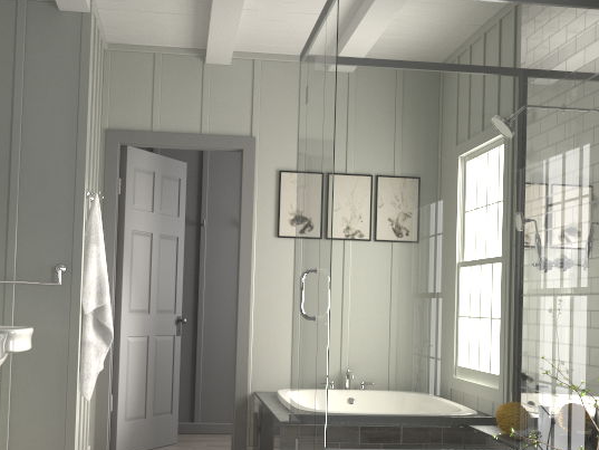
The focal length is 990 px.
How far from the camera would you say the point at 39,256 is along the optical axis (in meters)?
5.56

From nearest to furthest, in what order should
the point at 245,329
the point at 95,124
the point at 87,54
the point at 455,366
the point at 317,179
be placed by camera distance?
the point at 455,366, the point at 317,179, the point at 87,54, the point at 95,124, the point at 245,329

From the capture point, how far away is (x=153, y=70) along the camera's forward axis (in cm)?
675

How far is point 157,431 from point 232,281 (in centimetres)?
148

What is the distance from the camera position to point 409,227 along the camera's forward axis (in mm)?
3934

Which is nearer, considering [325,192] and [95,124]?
[325,192]

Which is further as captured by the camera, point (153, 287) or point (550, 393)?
point (153, 287)

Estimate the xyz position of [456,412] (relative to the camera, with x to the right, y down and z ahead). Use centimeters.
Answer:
(63, 75, 390)

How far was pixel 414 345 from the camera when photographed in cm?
390

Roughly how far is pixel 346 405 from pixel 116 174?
10.8ft

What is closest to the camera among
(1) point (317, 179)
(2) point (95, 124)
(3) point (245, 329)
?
(1) point (317, 179)

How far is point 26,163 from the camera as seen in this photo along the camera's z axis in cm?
559

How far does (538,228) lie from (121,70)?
364 centimetres

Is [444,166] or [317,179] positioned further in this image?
[317,179]

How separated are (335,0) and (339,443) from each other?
1779mm

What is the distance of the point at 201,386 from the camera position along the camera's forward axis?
26.0 ft

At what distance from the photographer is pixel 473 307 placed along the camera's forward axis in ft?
12.9

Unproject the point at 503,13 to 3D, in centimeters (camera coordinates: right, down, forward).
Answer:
(84, -86, 405)

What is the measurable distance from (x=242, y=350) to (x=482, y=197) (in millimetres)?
3055

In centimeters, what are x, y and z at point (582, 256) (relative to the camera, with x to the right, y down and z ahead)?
(116, 13, 401)

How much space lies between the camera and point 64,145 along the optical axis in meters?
5.63

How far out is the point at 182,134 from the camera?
22.0 ft

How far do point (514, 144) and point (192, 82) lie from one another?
10.7ft
